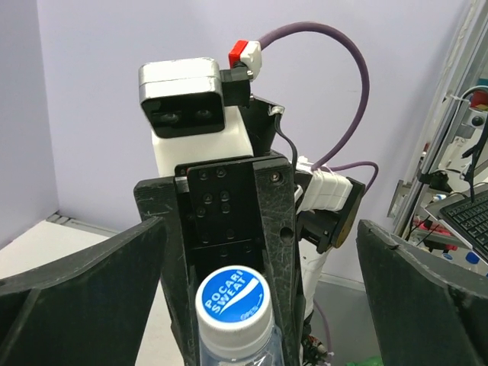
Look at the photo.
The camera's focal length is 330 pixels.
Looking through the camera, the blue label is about 5.1 inches away.
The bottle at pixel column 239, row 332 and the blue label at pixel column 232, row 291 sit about 0.6 inches from each other.
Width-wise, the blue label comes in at 0.9 inches.
